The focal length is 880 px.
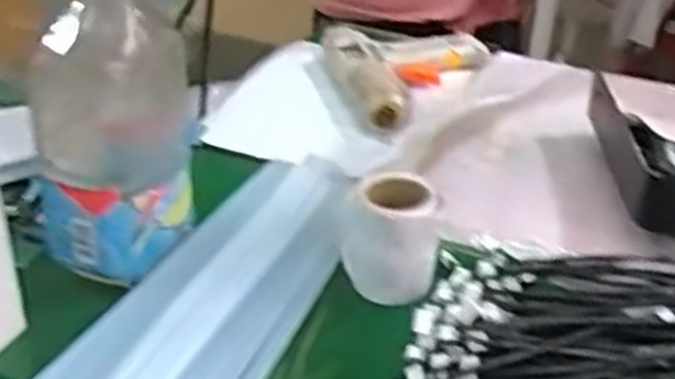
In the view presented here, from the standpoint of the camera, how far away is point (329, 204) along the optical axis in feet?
2.254

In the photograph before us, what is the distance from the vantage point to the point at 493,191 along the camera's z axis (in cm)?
73.1

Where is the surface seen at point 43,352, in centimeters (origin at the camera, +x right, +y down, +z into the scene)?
(-18.1, 10.1, 58.3)

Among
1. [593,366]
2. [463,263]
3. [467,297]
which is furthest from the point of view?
[463,263]

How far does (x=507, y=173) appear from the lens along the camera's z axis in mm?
755

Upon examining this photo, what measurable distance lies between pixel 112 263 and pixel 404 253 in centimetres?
19.0

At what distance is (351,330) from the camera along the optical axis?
1.918 ft

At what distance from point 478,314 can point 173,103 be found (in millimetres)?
252

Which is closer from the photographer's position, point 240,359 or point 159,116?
point 240,359

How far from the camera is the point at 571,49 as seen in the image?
2.627 m

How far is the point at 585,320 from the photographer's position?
55.3cm

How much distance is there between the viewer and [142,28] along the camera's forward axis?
1.919 ft

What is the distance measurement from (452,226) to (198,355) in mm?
225

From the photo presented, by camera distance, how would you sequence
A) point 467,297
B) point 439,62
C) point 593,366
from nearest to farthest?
point 593,366, point 467,297, point 439,62

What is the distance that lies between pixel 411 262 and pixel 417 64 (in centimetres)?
35.4

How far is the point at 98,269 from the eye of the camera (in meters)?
0.606

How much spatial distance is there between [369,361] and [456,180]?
22.5cm

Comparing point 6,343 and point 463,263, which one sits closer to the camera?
point 6,343

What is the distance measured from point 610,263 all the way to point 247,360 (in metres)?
0.261

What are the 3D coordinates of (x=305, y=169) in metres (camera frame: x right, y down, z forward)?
(-0.025, -0.016, 0.719)

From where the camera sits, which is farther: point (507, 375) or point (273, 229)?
point (273, 229)

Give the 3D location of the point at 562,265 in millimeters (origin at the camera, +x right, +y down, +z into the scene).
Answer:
(162, 55, 621)

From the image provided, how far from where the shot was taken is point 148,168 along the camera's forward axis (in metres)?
0.632
